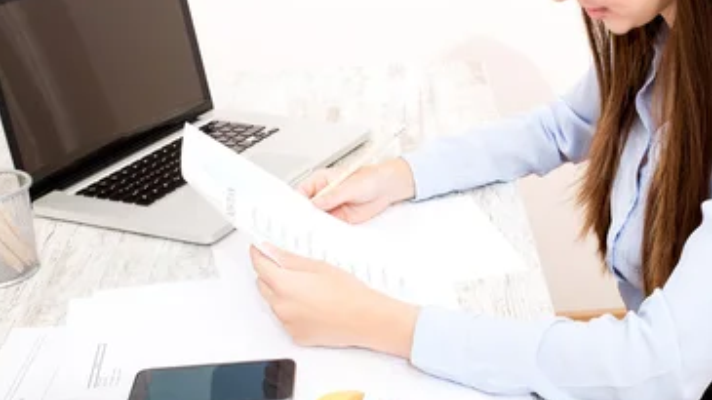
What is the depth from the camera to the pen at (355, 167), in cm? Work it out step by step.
Edges: (313, 202), (406, 127)
Real span across the view ~ 13.3 cm
Span in pixels = sqrt((406 - 313)**2 + (202 - 127)**2) = 119 px
Focal length ~ 1250 px
Distance from the camera = focal length * real span / span in pixels = 1250 * 13.3 / 119 = 139.7 cm
